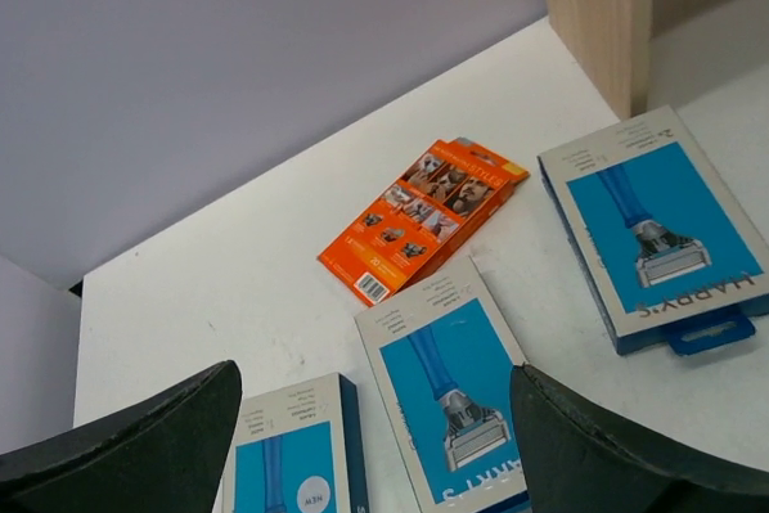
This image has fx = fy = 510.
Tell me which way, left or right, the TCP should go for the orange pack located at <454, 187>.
right
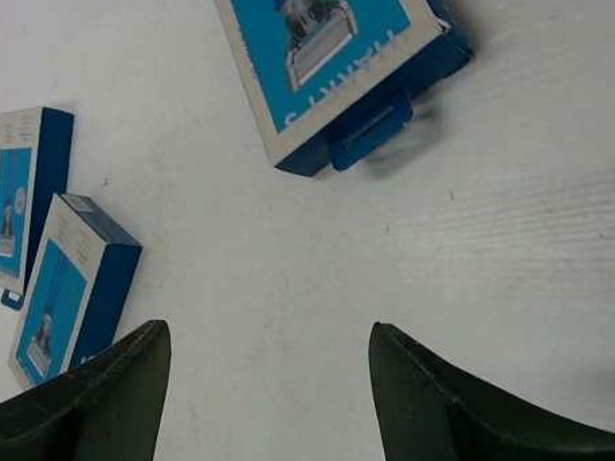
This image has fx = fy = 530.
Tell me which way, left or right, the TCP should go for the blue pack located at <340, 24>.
right
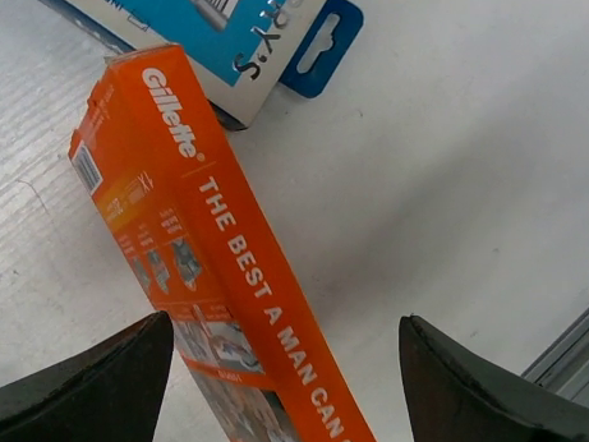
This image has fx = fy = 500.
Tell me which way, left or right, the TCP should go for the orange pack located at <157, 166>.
left
